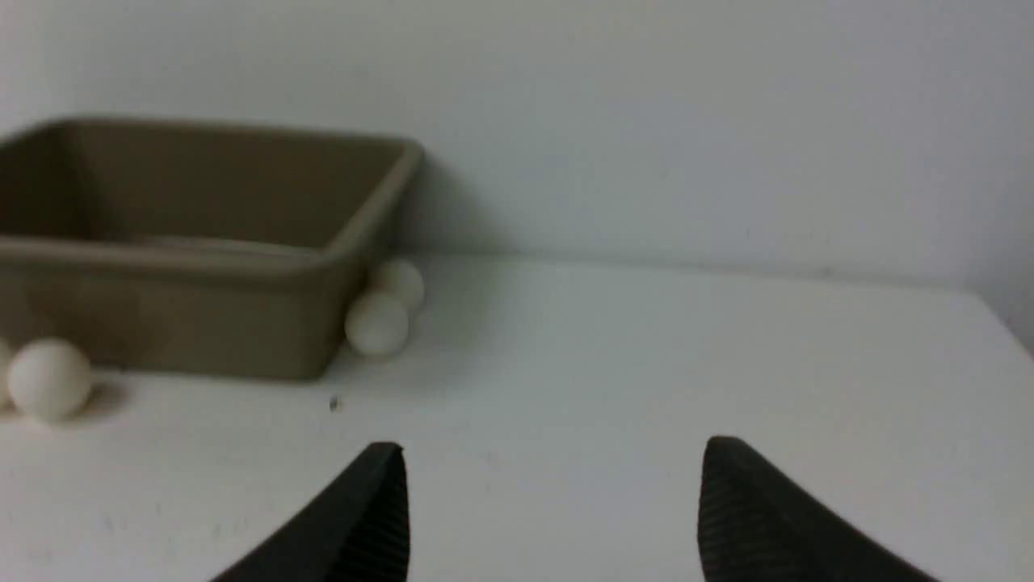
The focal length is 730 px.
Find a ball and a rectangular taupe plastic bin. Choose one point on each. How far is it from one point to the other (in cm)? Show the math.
Ball: at (48, 370), depth ≈ 40.7 cm
Rectangular taupe plastic bin: at (195, 235), depth ≈ 60.4 cm
Offset across the image ≈ 9.3 cm
Depth offset = 60.4 - 40.7 = 19.7 cm
Total distance = √(offset across the image² + depth offset²) = √(9.3² + 19.7²) = 21.8 cm
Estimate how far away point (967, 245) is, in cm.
58.1
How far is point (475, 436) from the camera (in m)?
0.423
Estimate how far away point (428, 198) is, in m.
0.602
